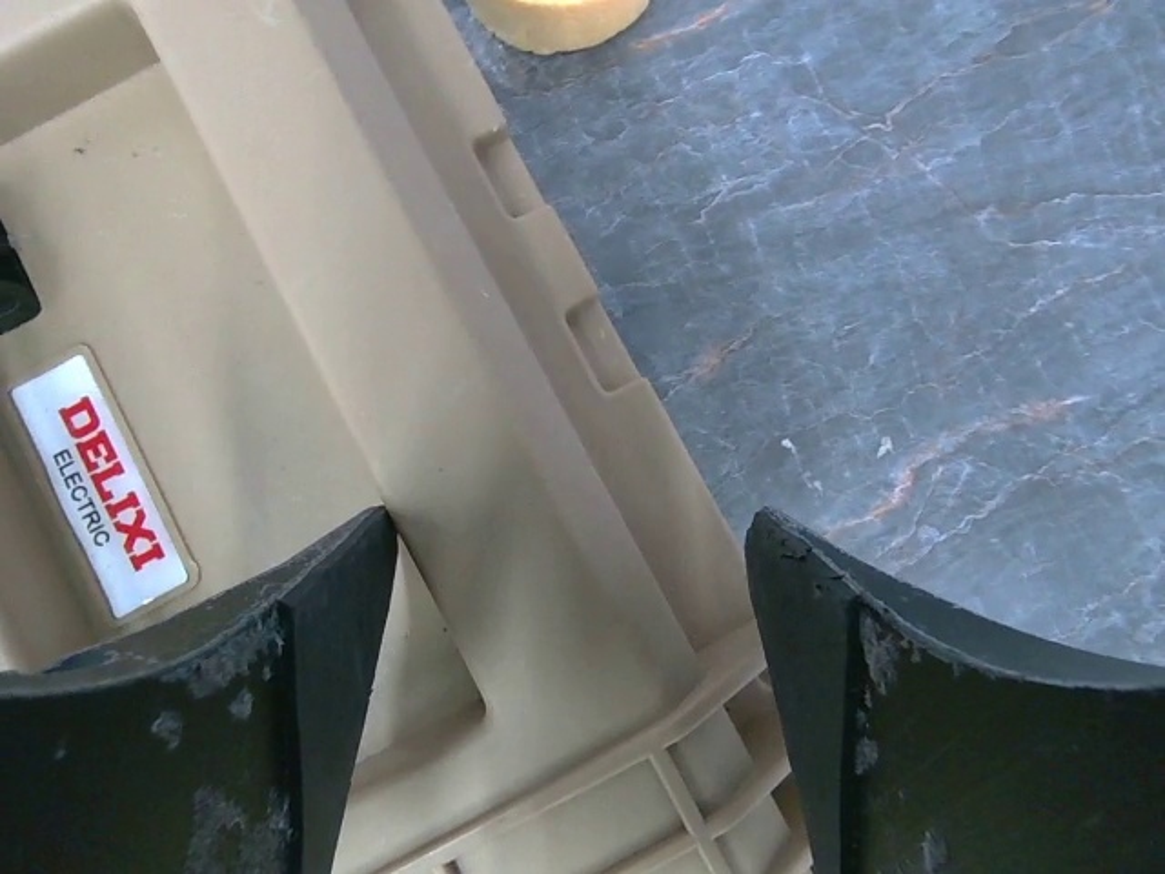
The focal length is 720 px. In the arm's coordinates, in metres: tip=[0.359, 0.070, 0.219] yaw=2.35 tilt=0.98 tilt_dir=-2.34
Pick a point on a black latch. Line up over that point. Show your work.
Black latch: pixel (26, 299)
Going straight down, the gripper lands at: (569, 523)
Gap right in the image ≈ -0.123 m
Gap up in the image ≈ 0.052 m
Image right, in the arm's axes = (cos(yaw), sin(yaw)) = (cos(2.35), sin(2.35)) = (-0.703, 0.711)
Image up, in the arm's axes = (-sin(yaw), cos(yaw)) = (-0.711, -0.703)
Move = gap right * image right + gap up * image up = -0.123 * (-0.703, 0.711) + 0.052 * (-0.711, -0.703) = (0.049, -0.124) m
Target = tip + move = (0.359, 0.070) + (0.049, -0.124) = (0.408, -0.054) m
Length of the move = sqrt(0.049^2 + (-0.124)^2) = 0.133 m
Lined up before the move (within 0.02 m)? 0.133 >= 0.02, so no
